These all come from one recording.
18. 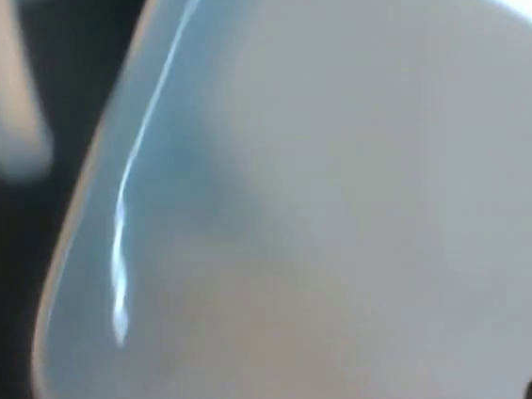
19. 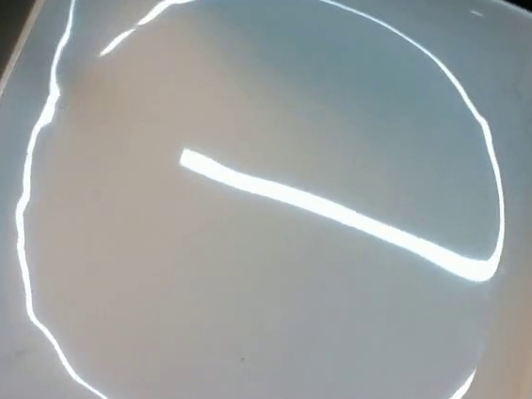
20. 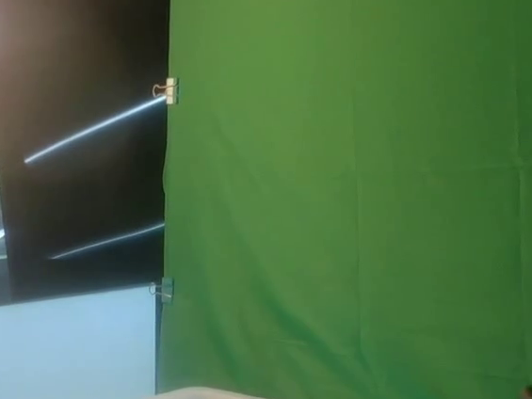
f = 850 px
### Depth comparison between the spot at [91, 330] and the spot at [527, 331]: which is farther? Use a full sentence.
From the camera's viewpoint, the farther of the spot at [91, 330] and the spot at [527, 331] is the spot at [91, 330].

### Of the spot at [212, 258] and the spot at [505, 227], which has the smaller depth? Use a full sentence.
The nearer to the camera, of the spot at [212, 258] and the spot at [505, 227], is the spot at [505, 227].

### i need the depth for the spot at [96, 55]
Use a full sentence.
The depth at the spot at [96, 55] is 115.8 centimetres.

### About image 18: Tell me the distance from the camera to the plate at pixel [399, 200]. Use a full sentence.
Along the camera's viewing axis, the plate at pixel [399, 200] is 23.9 centimetres out.

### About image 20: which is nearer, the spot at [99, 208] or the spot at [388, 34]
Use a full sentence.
Depth-wise, of the spot at [99, 208] and the spot at [388, 34], the nearer is the spot at [388, 34].

